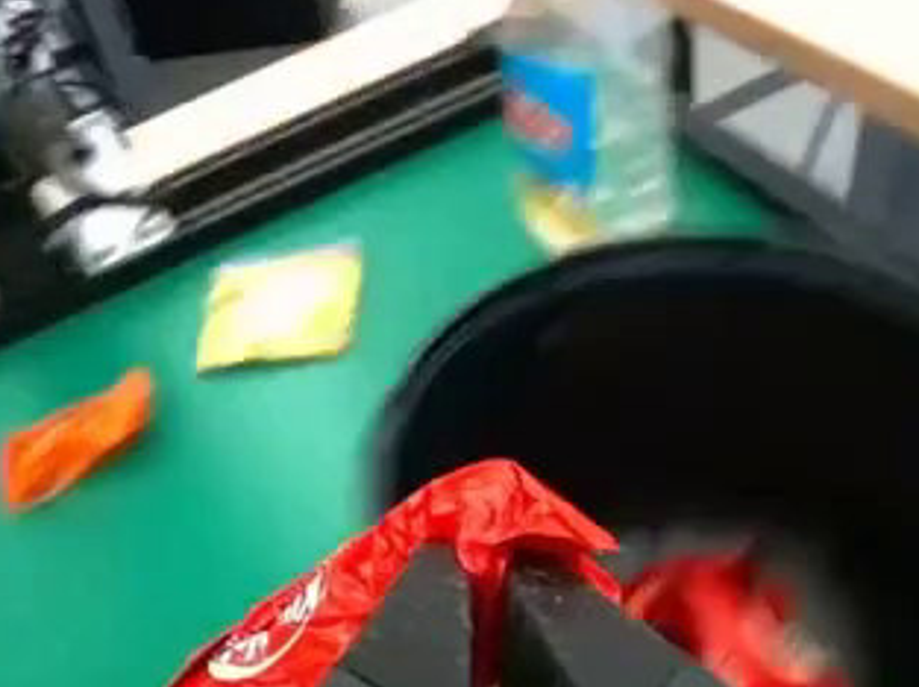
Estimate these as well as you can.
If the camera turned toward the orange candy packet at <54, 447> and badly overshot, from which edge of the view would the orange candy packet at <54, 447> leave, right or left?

right

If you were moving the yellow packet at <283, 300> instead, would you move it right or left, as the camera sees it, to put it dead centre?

right

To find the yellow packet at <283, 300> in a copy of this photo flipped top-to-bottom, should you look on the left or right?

left

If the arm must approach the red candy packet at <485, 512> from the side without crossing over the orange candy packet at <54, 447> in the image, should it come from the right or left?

right

